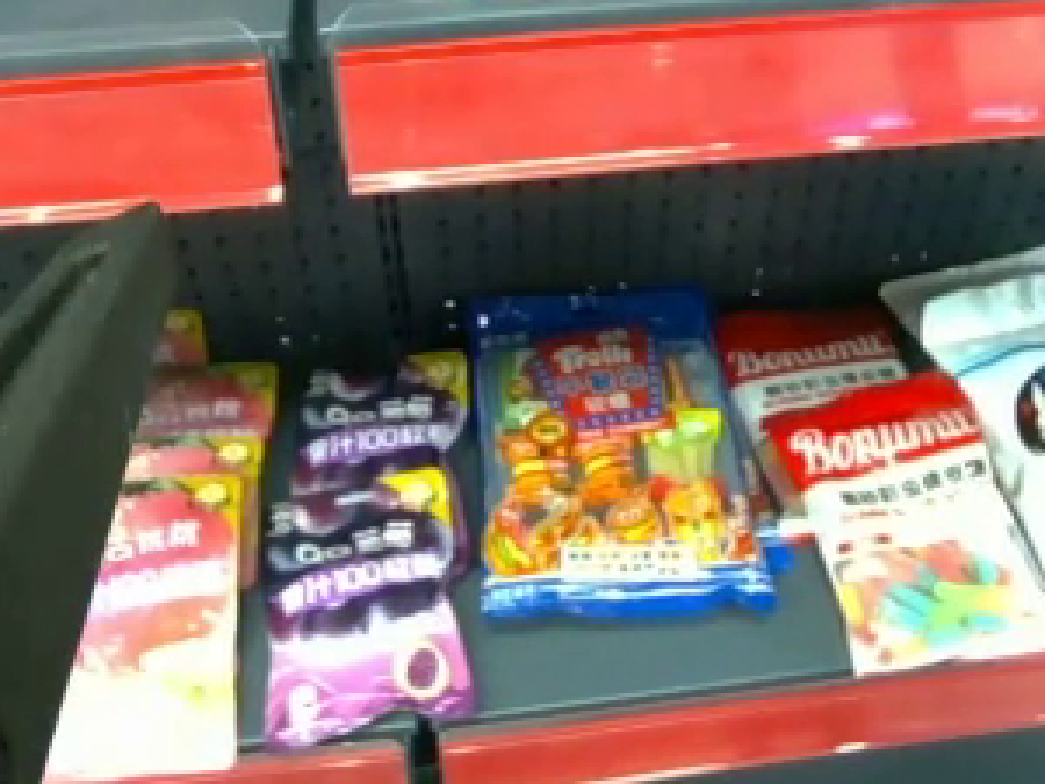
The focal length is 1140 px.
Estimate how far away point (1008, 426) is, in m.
0.685
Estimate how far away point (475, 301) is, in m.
0.776
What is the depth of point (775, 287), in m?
0.818
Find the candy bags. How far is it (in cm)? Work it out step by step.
Position in the image: (621, 454)
Opposite edges: (485, 460), (736, 448)
Size in pixels = sqrt((736 - 485)^2 + (460 - 448)^2) = 251 px
True size ≈ 15.1 cm
Depth = focal length * true size / size in pixels = 1140 * 15.1 / 251 = 68.6 cm
